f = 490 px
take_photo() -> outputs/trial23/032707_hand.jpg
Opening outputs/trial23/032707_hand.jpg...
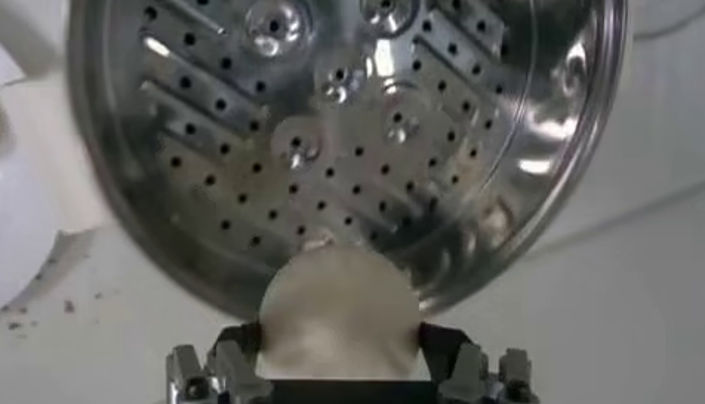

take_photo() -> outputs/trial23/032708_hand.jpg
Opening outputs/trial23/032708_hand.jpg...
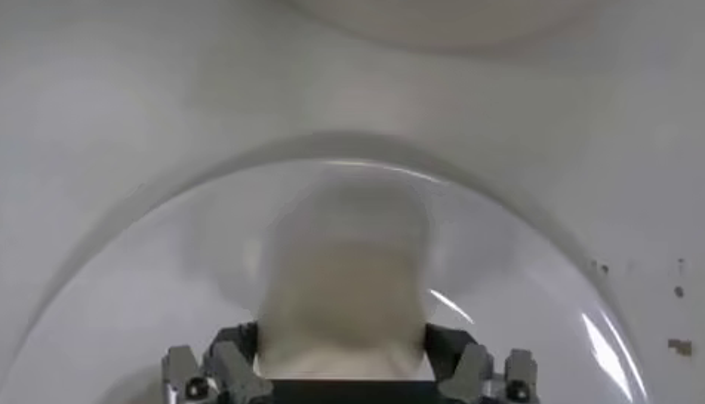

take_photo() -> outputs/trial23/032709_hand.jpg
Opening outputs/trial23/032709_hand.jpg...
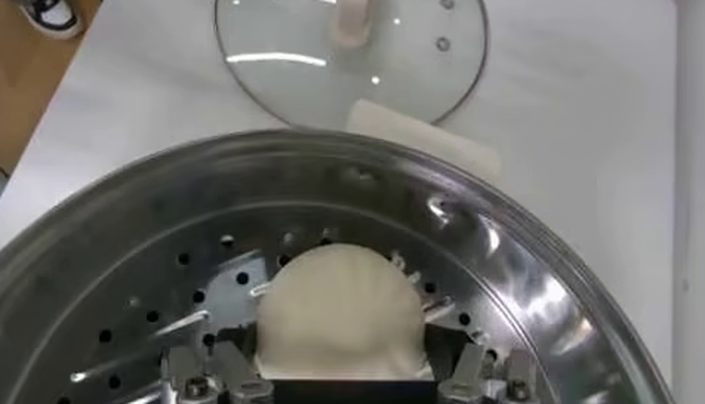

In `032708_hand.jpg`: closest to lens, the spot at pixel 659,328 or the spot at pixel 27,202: the spot at pixel 27,202
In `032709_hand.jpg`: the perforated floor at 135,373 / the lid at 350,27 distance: 34.3 cm
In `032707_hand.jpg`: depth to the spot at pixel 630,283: 56.9 cm
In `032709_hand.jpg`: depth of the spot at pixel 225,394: 14.8 cm
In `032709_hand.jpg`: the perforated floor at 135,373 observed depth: 23.9 cm
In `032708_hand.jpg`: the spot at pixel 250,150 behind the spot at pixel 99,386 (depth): 4.3 cm
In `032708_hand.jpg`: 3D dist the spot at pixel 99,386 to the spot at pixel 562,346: 22.8 cm
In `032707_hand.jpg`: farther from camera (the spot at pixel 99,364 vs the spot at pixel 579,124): the spot at pixel 99,364
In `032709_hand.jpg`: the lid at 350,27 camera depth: 45.3 cm
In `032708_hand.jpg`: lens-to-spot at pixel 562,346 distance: 25.4 cm
